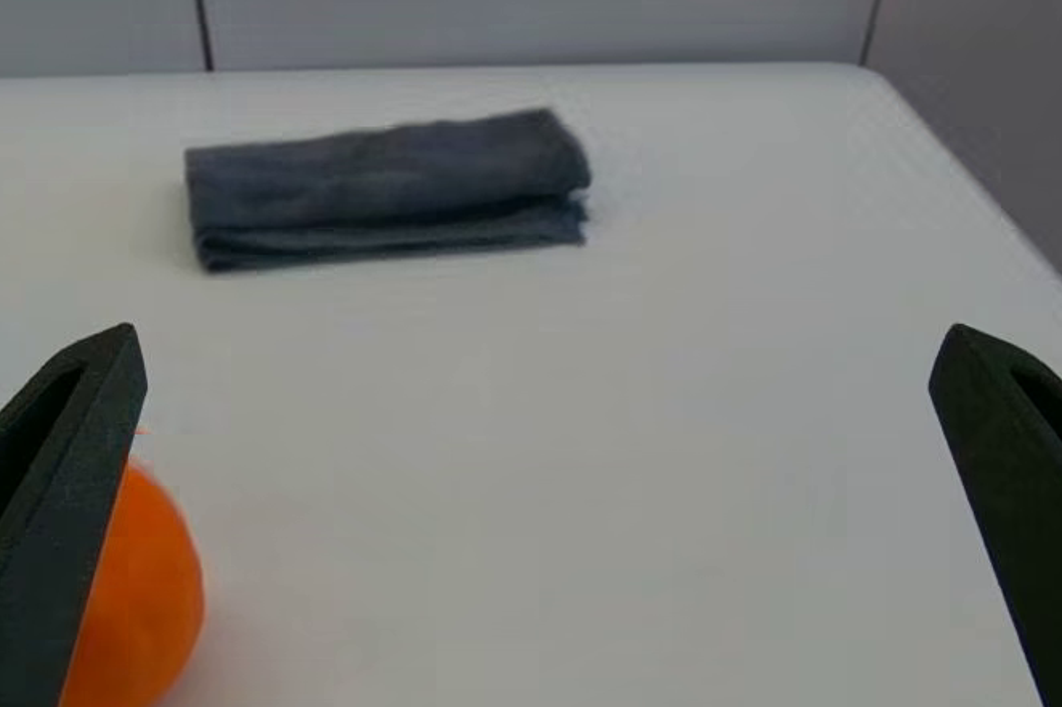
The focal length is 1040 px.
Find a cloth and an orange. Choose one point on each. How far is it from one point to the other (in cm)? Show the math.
Cloth: at (469, 185), depth ≈ 45.9 cm
Orange: at (140, 622), depth ≈ 23.8 cm
Gap across the image ≈ 16.9 cm
Depth gap = 45.9 − 23.8 = 22.1 cm
Distance = √(gap across the image² + depth gap²) = √(16.9² + 22.1²) = 27.8 cm
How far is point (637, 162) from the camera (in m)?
0.53
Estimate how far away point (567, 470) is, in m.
0.35
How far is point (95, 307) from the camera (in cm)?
42.8
